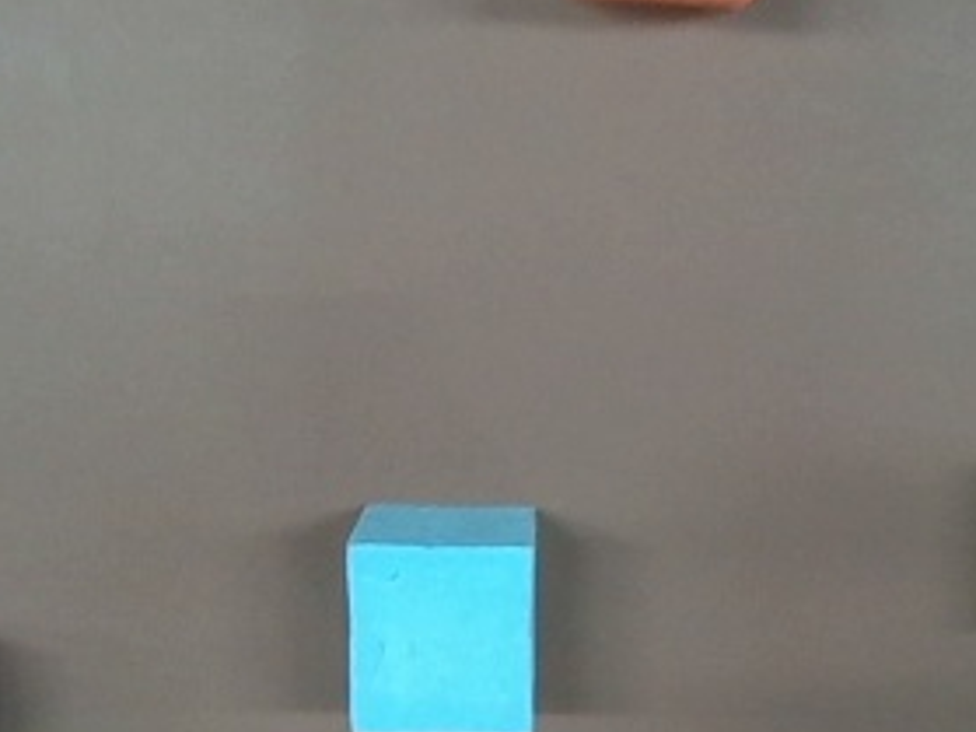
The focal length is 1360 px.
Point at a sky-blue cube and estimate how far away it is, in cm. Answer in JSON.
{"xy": [435, 576], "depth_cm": 42.0}
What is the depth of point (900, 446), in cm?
47.2
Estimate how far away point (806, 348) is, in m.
0.46
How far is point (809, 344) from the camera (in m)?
0.46
